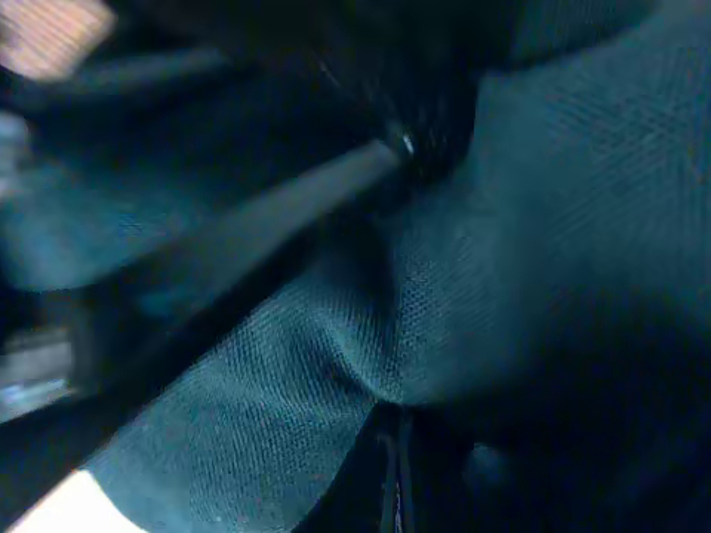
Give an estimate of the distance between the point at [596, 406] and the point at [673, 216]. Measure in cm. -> Around 3.8 centimeters, point to point.
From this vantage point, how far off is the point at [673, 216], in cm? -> 7.9 centimeters from the camera.
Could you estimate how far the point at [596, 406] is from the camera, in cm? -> It's roughly 8.7 centimeters from the lens.
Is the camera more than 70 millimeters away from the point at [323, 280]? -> yes
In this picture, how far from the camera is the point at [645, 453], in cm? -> Close to 8.6 centimeters.
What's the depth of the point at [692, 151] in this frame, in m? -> It's about 0.078 meters away.
